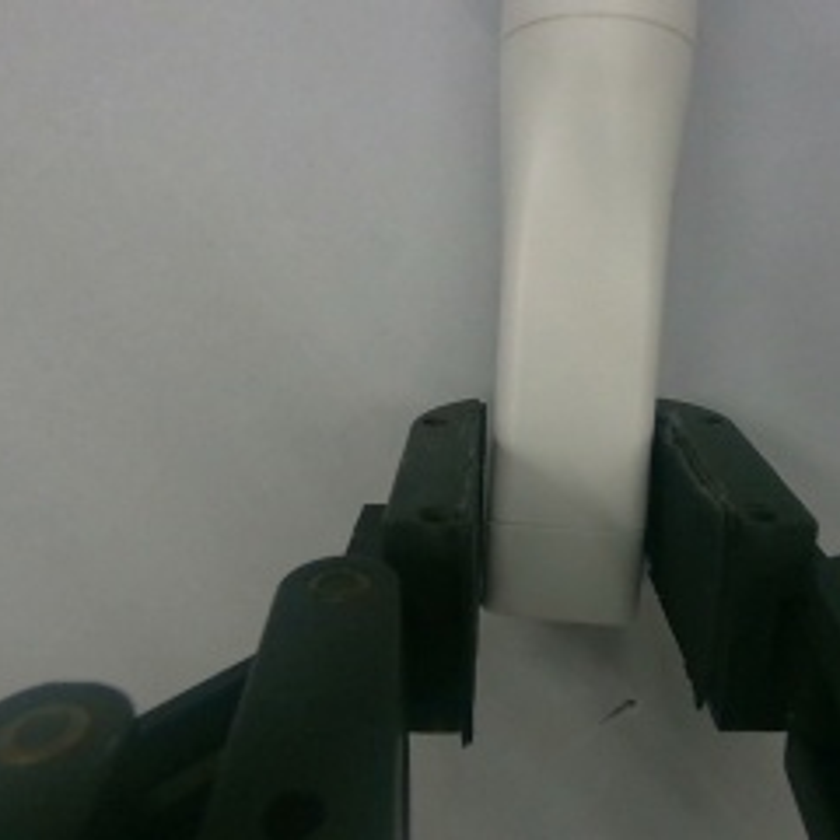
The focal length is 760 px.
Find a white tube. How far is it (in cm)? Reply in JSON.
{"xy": [596, 54], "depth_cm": 7.7}
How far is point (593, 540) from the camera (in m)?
0.087
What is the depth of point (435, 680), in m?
0.071
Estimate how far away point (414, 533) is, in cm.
7.0
